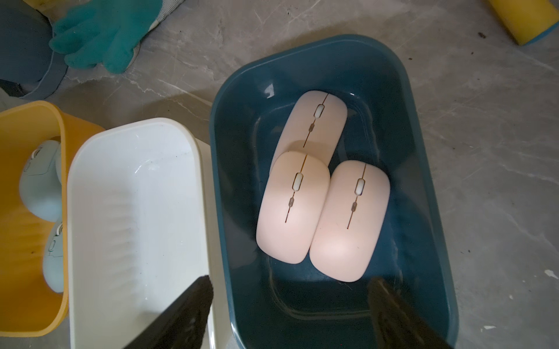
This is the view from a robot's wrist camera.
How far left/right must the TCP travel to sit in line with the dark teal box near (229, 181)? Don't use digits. Five centimetres to the left.
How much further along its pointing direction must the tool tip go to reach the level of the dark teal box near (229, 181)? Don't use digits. Ten centimetres.
